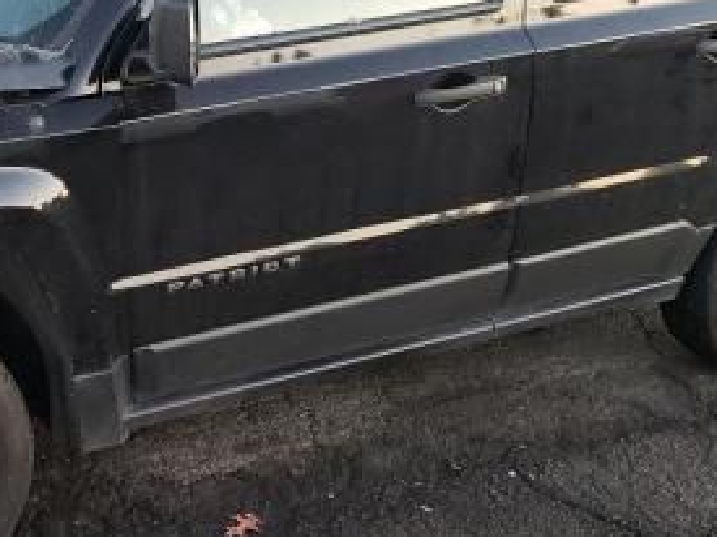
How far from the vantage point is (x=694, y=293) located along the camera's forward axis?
4.42 metres

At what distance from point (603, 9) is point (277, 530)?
1.68 metres

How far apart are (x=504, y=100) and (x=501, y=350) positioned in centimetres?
138

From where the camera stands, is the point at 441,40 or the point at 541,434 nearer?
the point at 441,40

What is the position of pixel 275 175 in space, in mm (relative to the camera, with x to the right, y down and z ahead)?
(-204, -226, 3209)

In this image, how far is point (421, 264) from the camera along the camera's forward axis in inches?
141

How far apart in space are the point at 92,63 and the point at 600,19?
151cm

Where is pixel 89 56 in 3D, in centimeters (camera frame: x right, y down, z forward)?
(-60, -48, 291)

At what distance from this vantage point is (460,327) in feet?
12.5

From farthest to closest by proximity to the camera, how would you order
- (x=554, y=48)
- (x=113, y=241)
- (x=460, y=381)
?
1. (x=460, y=381)
2. (x=554, y=48)
3. (x=113, y=241)

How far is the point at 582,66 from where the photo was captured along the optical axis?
367cm

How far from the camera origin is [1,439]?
2.98 meters

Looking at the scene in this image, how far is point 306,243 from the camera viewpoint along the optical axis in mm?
3335

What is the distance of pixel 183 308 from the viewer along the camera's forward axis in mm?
3201

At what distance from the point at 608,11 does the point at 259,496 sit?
1.65 metres

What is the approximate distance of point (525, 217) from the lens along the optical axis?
12.3ft

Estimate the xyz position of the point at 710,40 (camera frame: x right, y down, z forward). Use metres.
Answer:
(1.01, -0.66, 3.93)

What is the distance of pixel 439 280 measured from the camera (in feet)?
12.0

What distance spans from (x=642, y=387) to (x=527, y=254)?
3.10 feet

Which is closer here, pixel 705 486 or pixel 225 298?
pixel 225 298

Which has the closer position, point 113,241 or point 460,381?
point 113,241

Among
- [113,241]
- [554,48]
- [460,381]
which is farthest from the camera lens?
[460,381]

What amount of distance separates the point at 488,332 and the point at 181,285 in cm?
107
